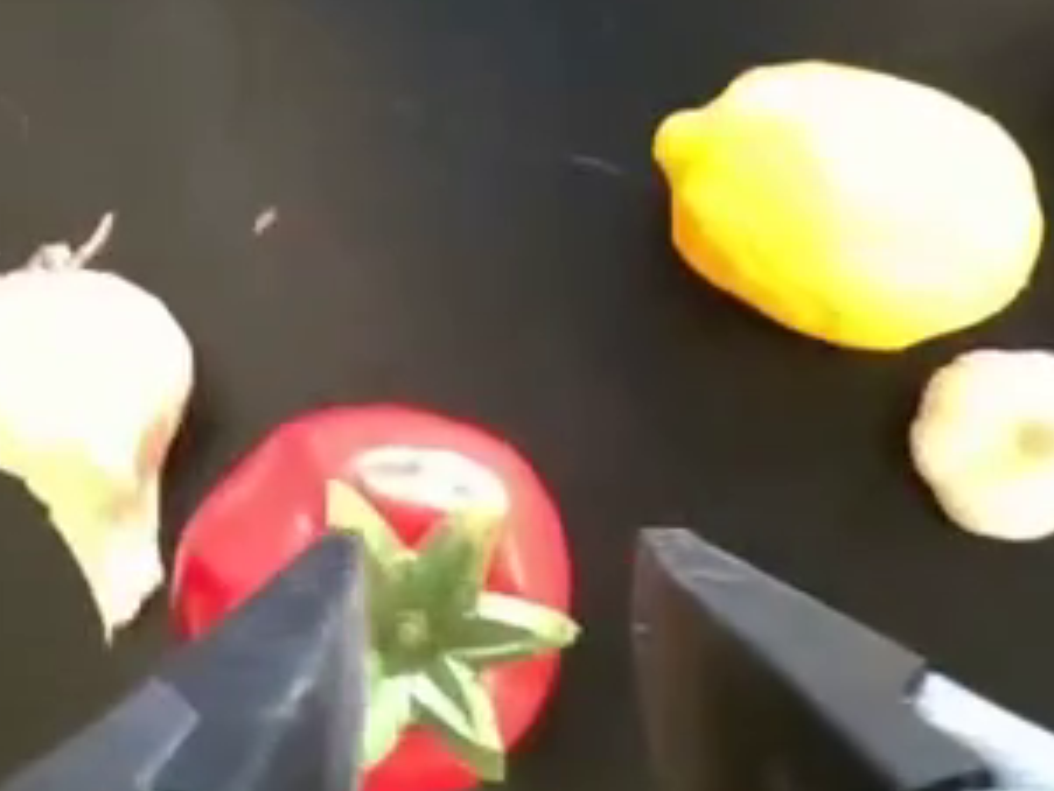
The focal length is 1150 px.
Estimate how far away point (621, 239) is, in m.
0.240
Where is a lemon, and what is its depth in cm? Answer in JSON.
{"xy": [849, 201], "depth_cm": 19.5}
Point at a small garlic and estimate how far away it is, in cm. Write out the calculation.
Position in the image: (1013, 439)
Edges: (1013, 351), (1013, 540)
Size in the image = 540 - 351 = 189 px
Real size: about 3.6 cm
Distance from the camera = focal length * real size / size in the image = 1150 * 3.6 / 189 = 21.9 cm
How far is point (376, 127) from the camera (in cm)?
24.6
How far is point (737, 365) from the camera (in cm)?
23.6
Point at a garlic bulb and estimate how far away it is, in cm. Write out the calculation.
Position in the image: (71, 400)
Edges: (19, 477), (193, 367)
Size in the image = sqrt((193 - 19)^2 + (477 - 367)^2) = 206 px
Real size: about 3.8 cm
Distance from the camera = focal length * real size / size in the image = 1150 * 3.8 / 206 = 21.2 cm
